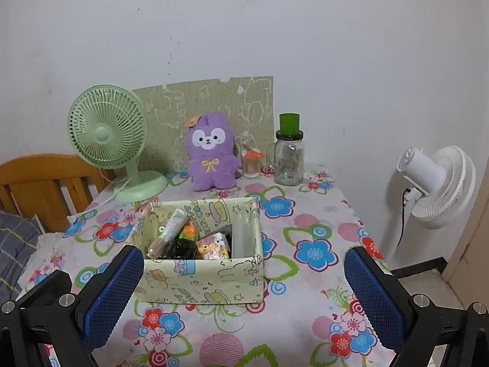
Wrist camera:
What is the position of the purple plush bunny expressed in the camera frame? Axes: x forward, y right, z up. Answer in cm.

(62.5, -7.7, 3.8)

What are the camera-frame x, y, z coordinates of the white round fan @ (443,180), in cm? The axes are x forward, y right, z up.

(55.8, 61.3, -0.4)

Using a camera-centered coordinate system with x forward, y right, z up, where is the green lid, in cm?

(57.9, 11.5, 14.1)

